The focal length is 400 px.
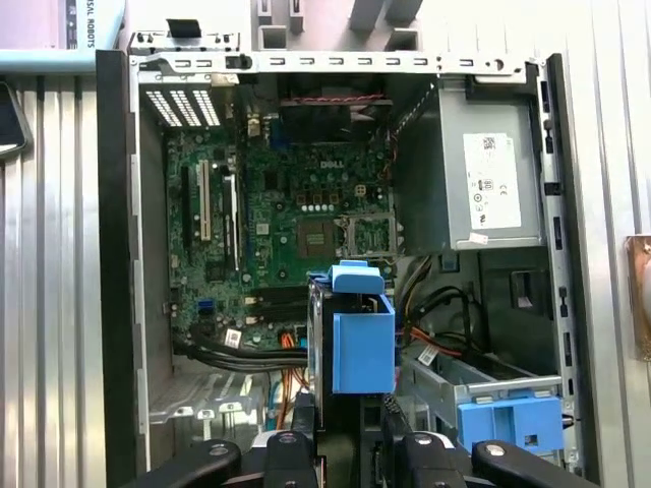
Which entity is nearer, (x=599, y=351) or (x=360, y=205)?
(x=360, y=205)

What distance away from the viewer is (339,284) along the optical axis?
0.136 metres

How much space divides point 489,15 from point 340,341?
1.774 feet

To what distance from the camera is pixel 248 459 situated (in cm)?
10.9

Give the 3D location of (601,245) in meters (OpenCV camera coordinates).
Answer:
(0.349, -0.004, 0.504)

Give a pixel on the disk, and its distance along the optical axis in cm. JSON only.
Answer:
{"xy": [361, 337], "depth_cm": 13.2}

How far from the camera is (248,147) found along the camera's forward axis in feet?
1.460

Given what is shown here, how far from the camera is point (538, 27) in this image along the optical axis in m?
0.515

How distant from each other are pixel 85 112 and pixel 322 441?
1.521ft

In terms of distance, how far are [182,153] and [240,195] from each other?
0.362ft

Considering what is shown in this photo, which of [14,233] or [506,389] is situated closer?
[506,389]

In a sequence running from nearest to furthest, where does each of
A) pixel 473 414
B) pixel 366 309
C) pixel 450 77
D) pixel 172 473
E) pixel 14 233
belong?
pixel 172 473
pixel 366 309
pixel 473 414
pixel 450 77
pixel 14 233

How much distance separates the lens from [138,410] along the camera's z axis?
0.275 m

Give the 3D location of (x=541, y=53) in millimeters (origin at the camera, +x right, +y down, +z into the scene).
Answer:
(278, -252, 512)

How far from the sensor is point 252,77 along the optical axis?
302mm

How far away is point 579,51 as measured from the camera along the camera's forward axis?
51.8 cm

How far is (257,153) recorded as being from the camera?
1.465 feet

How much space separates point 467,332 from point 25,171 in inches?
20.54
